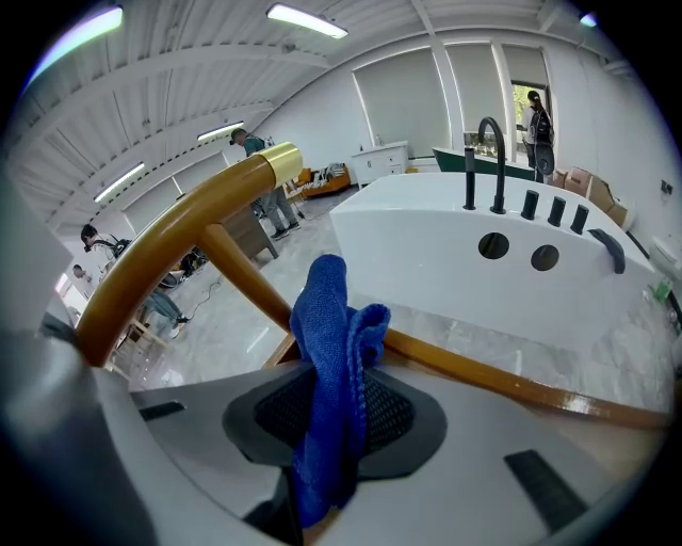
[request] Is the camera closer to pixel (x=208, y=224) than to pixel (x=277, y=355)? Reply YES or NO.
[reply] YES.
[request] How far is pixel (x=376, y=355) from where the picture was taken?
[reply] About 9.6 centimetres.
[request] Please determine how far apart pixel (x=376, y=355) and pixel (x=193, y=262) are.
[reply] About 446.4 centimetres.
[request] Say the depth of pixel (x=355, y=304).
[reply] About 100.2 centimetres.
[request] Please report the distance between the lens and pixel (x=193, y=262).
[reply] About 297.1 centimetres.
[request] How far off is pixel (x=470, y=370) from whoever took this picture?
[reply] About 7.0 centimetres.
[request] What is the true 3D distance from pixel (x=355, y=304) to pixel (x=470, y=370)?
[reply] About 93.6 centimetres.
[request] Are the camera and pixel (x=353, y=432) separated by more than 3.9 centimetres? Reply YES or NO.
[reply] YES.
